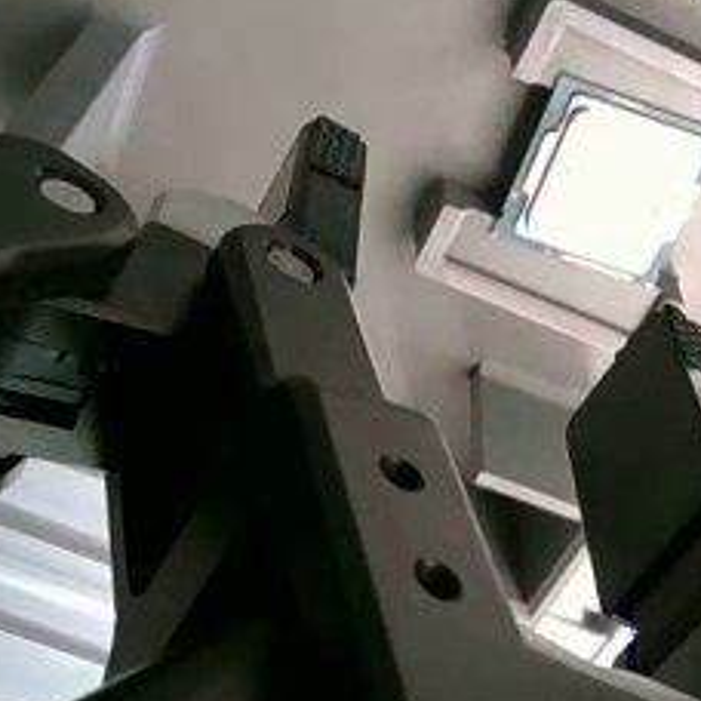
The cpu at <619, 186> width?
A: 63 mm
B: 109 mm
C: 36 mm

C

